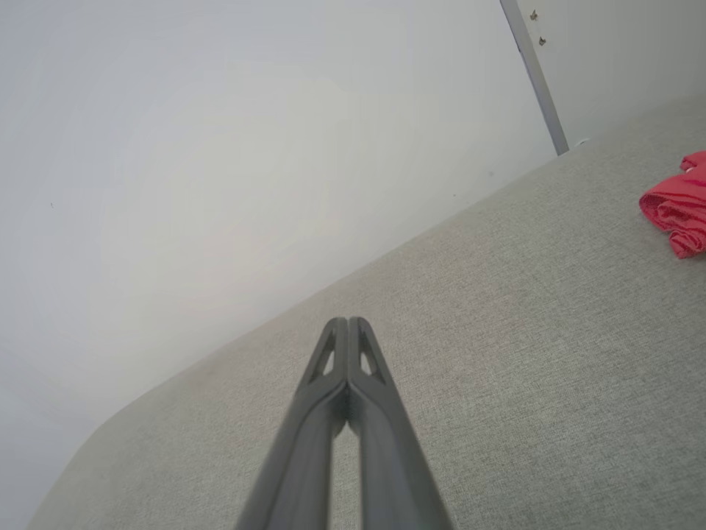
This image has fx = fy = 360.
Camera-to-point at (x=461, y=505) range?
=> about 7 in
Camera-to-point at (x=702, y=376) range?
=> about 7 in
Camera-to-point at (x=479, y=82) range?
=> about 21 in
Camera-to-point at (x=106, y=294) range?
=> about 25 in
